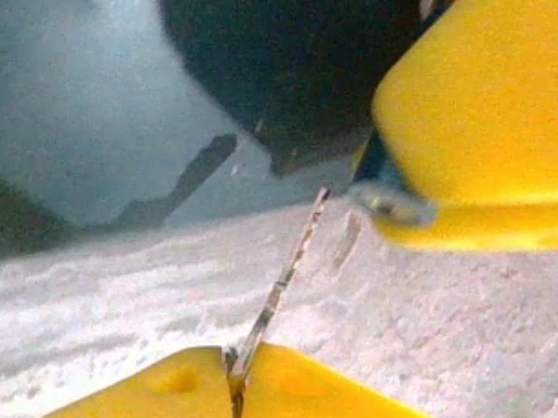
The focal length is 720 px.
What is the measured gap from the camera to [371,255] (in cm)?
24.4

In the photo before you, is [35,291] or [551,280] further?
[551,280]

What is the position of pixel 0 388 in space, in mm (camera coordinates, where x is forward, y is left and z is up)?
(149, 58, -37)

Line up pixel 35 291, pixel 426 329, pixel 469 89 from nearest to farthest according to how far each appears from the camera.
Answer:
pixel 469 89
pixel 35 291
pixel 426 329

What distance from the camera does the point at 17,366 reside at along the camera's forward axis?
15.3 centimetres

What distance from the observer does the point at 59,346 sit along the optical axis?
0.526 feet

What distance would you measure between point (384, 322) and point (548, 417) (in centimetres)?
8.5

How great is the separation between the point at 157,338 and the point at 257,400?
0.104 metres

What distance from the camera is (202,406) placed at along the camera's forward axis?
3.03 inches

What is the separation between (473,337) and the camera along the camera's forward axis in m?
0.264

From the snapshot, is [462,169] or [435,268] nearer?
[462,169]

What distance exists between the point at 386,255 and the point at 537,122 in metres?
0.175

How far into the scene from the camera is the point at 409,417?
7.7 centimetres

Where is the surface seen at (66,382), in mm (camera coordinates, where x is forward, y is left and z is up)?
(159, 47, -38)

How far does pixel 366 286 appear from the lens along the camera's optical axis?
237mm

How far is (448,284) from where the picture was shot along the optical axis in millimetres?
266

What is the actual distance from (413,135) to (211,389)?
37mm

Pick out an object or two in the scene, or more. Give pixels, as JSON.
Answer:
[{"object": "key", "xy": [288, 269]}]
